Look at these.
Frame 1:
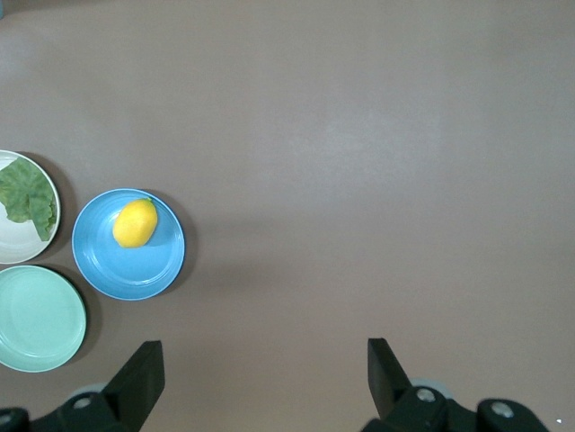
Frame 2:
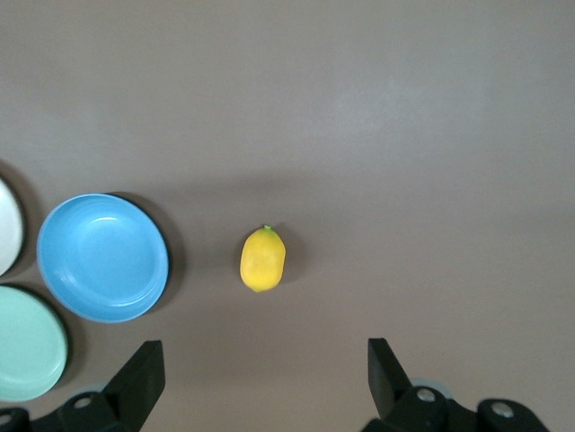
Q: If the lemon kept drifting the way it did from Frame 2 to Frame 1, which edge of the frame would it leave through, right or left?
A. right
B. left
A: B
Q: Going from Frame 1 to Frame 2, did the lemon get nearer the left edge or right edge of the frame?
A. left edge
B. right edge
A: B
